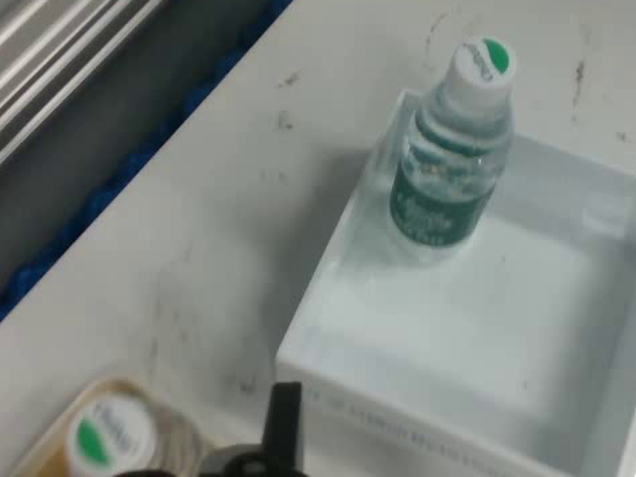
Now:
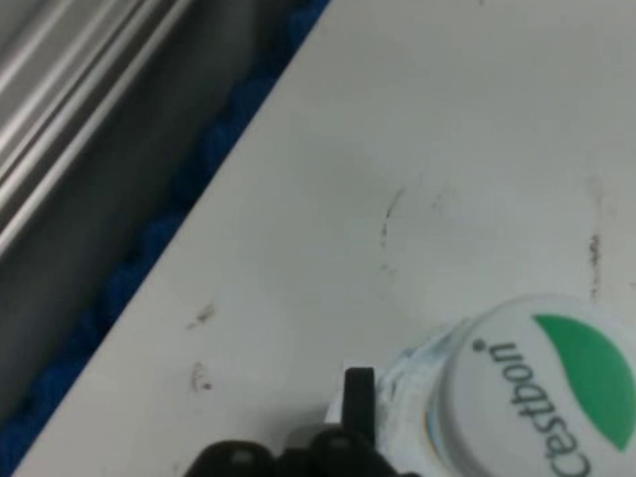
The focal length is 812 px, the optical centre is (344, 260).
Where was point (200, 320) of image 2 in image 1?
[287, 82]
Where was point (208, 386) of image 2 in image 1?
[290, 126]
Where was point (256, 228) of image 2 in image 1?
[333, 26]
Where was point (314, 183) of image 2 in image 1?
[379, 1]
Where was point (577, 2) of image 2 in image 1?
out of view
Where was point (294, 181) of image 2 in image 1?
out of view
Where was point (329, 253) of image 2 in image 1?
[385, 51]
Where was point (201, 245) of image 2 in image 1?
[291, 33]
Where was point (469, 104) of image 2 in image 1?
out of view
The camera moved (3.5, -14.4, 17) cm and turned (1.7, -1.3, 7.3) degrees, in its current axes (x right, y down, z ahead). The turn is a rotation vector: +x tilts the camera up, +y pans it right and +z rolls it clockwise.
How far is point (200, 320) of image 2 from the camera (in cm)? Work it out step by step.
Same point in image 1: (287, 82)
Lens distortion: small
Corrected for the turn = (287, 82) rotated by (-1.7, 1.3, -7.3) degrees = (285, 115)
Disparity in y = 115 - 320 = -205 px
Pixels from centre = 115 - 260 = -145 px
Depth = (focal length * move down - pixels from centre * move ahead) / disparity = (812 * (-14.4) - (-145) * 17) / (-205) = (-11692.8 - (-2465)) / (-205) = -9227.8 / (-205) = 45.0 cm
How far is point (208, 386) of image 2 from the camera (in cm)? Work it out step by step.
Same point in image 1: (290, 126)
Lens distortion: small
Corrected for the turn = (290, 126) rotated by (-1.7, 1.3, -7.3) degrees = (294, 157)
Disparity in y = 157 - 386 = -229 px
Pixels from centre = 157 - 260 = -103 px
Depth = (focal length * move down - pixels from centre * move ahead) / disparity = (812 * (-14.4) - (-103) * 17) / (-229) = (-11692.8 - (-1751)) / (-229) = -9941.8 / (-229) = 43.4 cm
